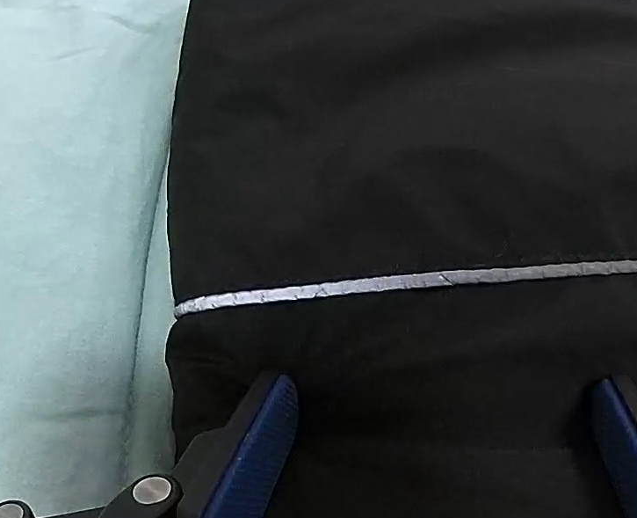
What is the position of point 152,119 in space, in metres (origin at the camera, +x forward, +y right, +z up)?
(0.173, -0.057, 0.045)

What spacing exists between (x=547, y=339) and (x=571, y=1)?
0.375 ft

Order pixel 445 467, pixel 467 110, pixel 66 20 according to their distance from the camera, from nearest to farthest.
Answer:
pixel 445 467 → pixel 467 110 → pixel 66 20

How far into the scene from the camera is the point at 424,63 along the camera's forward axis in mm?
143

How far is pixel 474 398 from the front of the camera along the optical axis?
0.351 ft

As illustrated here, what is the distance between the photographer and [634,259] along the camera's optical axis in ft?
0.367

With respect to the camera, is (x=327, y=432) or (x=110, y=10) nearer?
(x=327, y=432)

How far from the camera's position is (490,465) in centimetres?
10.0

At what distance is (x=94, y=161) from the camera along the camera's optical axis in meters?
0.159

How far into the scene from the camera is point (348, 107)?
0.140m

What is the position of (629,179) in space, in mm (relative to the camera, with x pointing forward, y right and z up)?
(118, 76, 20)

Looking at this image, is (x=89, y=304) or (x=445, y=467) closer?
(x=445, y=467)

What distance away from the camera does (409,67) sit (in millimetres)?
143

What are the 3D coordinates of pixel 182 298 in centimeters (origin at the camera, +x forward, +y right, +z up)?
(12.3, -3.2, -0.9)

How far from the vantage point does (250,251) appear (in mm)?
124

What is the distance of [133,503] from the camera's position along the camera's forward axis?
0.077m

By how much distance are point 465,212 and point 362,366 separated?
0.041m

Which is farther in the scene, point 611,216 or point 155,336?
point 155,336

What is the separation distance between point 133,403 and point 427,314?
0.253ft

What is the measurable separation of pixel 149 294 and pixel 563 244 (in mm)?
107

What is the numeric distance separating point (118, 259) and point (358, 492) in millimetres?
89

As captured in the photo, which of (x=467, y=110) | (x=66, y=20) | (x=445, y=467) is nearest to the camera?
(x=445, y=467)

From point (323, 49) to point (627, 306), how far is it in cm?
10.6
